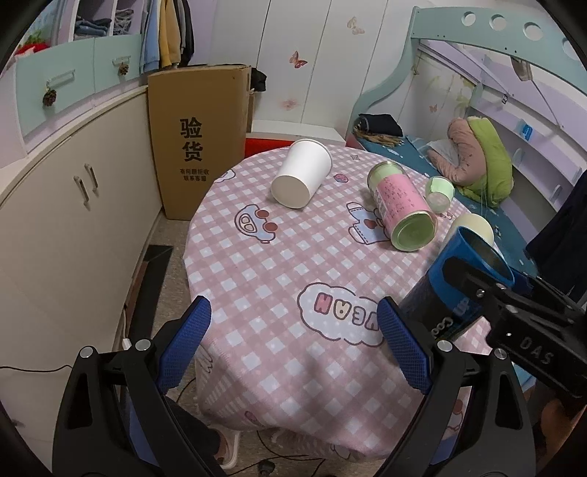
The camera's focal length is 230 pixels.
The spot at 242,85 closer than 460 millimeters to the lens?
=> No.
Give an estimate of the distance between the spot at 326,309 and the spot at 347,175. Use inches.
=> Roughly 10.8 inches.
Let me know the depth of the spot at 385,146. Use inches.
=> Roughly 55.3 inches.
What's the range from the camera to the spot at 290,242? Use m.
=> Roughly 0.254 meters.
